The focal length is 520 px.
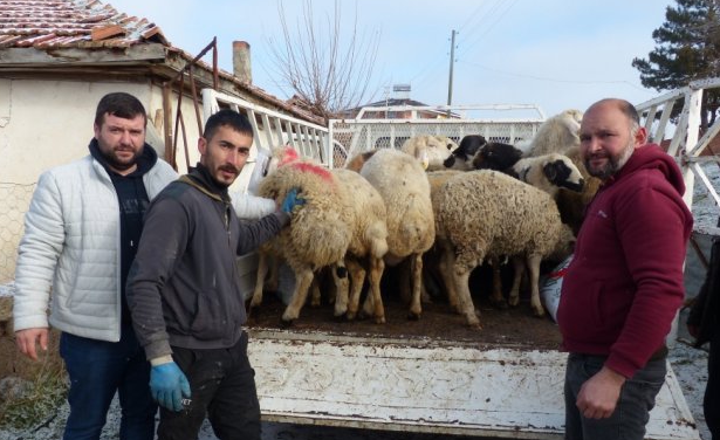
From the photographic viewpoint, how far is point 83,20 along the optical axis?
20.4 feet

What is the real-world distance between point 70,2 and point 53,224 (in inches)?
241

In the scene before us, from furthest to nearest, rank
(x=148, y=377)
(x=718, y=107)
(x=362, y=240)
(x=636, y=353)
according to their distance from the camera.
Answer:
1. (x=718, y=107)
2. (x=362, y=240)
3. (x=148, y=377)
4. (x=636, y=353)

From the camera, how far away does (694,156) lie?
122 inches

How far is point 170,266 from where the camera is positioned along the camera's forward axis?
7.22ft

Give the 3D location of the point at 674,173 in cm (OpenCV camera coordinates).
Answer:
(119, -17, 194)

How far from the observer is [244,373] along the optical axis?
2.58m

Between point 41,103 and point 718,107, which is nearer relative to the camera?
point 41,103

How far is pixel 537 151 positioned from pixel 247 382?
14.7ft

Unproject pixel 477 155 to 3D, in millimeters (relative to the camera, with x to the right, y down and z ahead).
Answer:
(1293, -717, 5741)

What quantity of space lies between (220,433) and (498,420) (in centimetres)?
147

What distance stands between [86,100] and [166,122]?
5.75 feet

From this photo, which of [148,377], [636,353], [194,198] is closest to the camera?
[636,353]

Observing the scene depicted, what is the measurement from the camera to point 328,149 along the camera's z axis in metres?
7.16

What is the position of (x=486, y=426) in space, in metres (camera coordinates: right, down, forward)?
(0.69, 1.13, 2.83)

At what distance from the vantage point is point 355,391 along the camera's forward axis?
3061 mm

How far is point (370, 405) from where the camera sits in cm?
298

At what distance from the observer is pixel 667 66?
22351 mm

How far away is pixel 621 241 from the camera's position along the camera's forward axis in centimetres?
186

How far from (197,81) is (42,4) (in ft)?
9.11

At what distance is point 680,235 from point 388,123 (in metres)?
5.86

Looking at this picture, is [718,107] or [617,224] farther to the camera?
[718,107]

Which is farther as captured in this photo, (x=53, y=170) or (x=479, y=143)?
(x=479, y=143)
